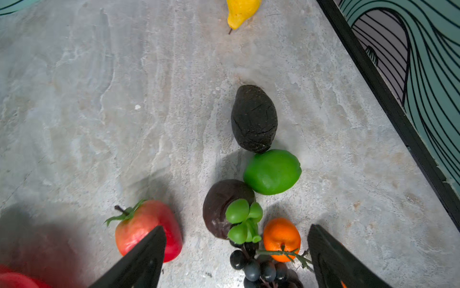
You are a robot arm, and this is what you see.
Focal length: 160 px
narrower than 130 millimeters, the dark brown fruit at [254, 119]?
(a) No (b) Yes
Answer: (b)
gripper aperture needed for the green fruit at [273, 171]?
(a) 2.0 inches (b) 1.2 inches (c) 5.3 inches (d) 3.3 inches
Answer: (a)
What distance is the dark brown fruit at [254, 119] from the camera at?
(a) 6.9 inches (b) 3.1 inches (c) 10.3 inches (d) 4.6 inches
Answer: (a)
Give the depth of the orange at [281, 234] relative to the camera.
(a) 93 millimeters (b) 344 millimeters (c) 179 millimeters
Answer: (c)
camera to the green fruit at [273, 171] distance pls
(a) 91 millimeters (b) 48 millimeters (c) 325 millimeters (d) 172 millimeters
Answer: (d)
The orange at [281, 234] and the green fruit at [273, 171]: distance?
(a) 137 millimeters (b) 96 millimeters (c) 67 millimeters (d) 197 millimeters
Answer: (c)
